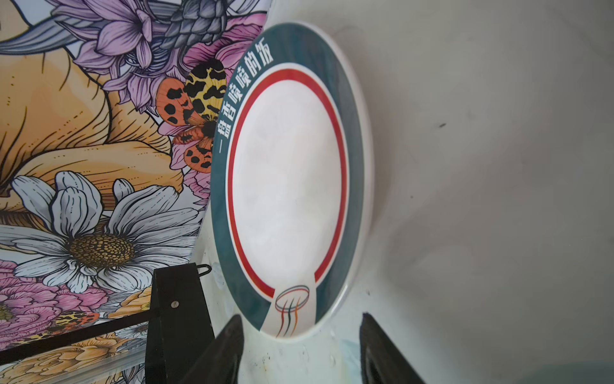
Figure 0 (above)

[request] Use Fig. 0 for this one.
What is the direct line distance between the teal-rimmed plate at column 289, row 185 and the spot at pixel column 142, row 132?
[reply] around 21.3 centimetres
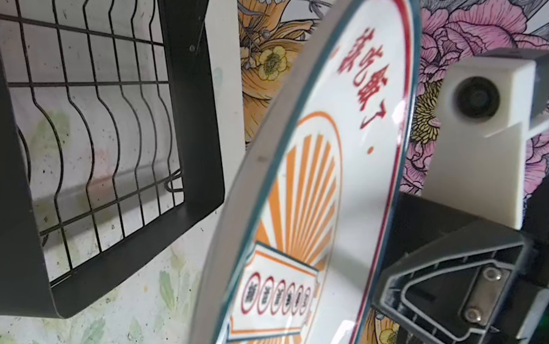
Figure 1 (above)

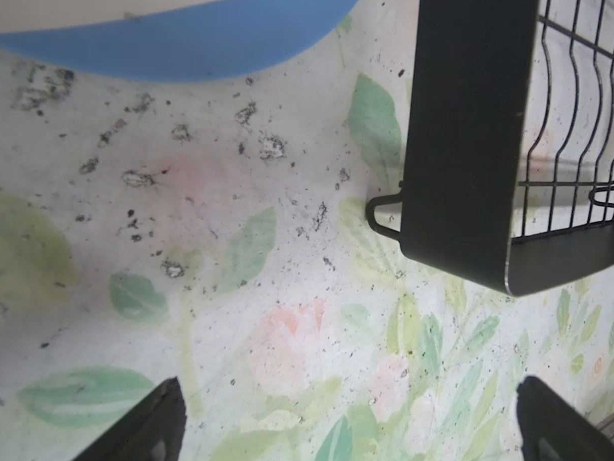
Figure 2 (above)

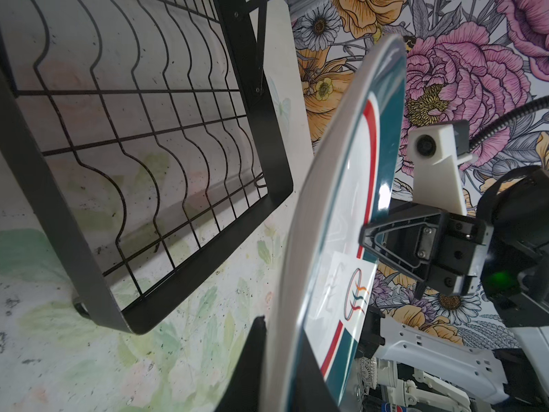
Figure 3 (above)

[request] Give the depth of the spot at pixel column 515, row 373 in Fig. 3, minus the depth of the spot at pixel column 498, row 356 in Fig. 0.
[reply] 30.1 centimetres
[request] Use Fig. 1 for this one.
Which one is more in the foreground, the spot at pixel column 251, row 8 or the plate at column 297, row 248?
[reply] the plate at column 297, row 248
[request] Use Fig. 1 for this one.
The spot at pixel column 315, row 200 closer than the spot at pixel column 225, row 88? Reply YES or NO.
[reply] YES
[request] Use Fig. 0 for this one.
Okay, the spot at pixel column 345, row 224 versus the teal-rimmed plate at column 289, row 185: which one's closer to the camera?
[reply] the spot at pixel column 345, row 224
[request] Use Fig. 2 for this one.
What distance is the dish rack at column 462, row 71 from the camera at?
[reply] around 11.1 centimetres
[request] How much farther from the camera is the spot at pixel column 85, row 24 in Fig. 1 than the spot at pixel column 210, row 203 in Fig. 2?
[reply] 17.3 centimetres
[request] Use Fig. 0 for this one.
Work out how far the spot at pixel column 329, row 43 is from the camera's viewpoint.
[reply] around 10.1 centimetres
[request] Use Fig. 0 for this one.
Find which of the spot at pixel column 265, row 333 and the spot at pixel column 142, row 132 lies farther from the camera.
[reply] the spot at pixel column 142, row 132
